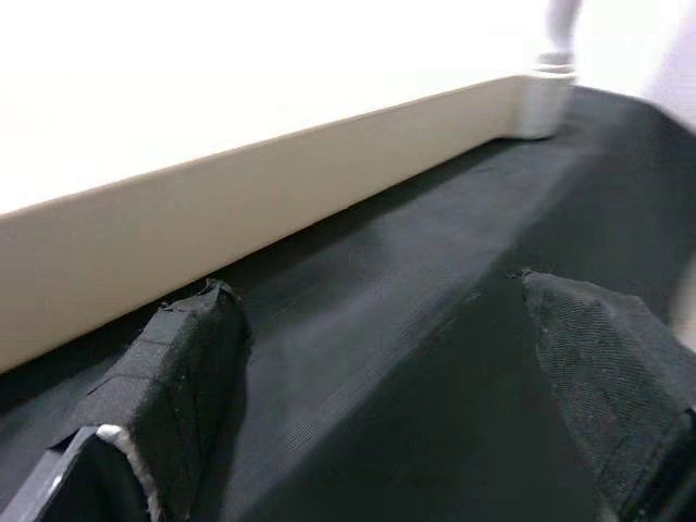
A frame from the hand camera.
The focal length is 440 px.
- In three-dimensional space, how far apart are the spot at pixel (605,456) and the spot at pixel (613,436) (cm)? Leave out the unit.
= 0.4
- In three-dimensional space, how far apart are the spot at pixel (643,351) and the spot at pixel (648,401) (cm)? Leave out the unit.
= 0.7
- In three-dimensional space, how far apart are the spot at pixel (194,214) and the spot at pixel (110,291) (cm)? Leave out the unit.
= 2.7
- the depth at the spot at pixel (570,328) (cm)? Leave out the unit.
= 8.5
- I need to know: is the spot at pixel (605,456) over 10 centimetres from the camera? Return a boolean.
= False
